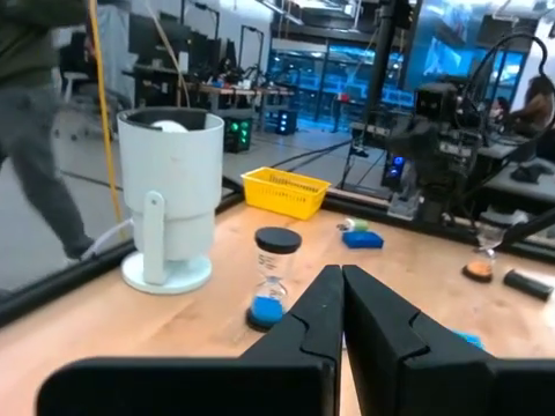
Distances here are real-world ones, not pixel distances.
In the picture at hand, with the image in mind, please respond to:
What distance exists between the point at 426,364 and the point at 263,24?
15.164 feet

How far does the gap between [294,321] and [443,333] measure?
0.027 meters

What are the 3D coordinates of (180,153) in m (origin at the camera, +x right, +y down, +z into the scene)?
(-0.091, -0.052, 0.364)

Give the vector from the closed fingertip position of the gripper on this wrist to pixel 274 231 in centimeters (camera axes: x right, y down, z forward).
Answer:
(-2.0, 0.3, 25.6)

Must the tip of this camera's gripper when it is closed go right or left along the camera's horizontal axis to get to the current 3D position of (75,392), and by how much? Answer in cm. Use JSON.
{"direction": "left", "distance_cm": 3.7}

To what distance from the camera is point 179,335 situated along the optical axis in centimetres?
35.4

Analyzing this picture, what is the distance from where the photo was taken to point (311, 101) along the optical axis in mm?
4280

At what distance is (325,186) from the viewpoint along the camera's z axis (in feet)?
2.430

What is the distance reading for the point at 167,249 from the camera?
40.4 centimetres

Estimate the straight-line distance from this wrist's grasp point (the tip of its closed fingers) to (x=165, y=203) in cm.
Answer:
29.9

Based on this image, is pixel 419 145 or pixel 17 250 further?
pixel 17 250

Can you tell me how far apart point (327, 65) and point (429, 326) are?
438.0cm

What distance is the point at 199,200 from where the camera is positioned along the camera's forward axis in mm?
395

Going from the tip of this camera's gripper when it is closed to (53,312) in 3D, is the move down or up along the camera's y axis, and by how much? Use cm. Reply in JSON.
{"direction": "down", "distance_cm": 7.8}

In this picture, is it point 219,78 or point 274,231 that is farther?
point 219,78

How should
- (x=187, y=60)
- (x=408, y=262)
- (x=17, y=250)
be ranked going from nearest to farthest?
(x=408, y=262) → (x=17, y=250) → (x=187, y=60)

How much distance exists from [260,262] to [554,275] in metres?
0.539

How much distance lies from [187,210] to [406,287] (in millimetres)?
306

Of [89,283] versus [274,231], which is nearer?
[274,231]

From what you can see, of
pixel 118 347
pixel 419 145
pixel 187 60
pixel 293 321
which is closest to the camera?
pixel 293 321

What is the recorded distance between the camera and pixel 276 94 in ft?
14.287

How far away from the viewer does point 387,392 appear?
63 mm

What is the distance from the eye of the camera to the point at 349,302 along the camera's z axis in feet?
0.278

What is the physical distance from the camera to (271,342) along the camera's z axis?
0.206ft

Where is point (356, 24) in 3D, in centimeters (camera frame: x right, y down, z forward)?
(83.8, -193.9, 392.3)

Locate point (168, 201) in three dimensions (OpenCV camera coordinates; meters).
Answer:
(-0.107, -0.006, 0.379)

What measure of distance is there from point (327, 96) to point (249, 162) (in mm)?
1444
